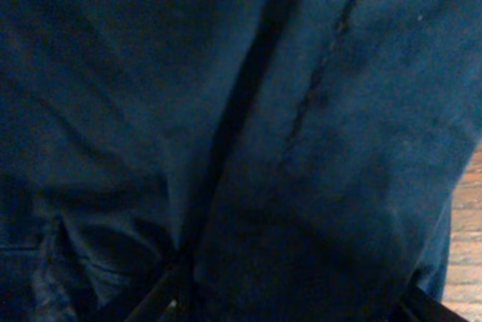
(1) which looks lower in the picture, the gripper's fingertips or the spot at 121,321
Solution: the spot at 121,321
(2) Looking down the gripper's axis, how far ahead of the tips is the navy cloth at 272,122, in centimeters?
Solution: 1.5 cm
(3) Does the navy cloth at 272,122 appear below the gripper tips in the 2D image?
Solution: no
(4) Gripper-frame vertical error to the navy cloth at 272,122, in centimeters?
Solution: 4.4 cm up
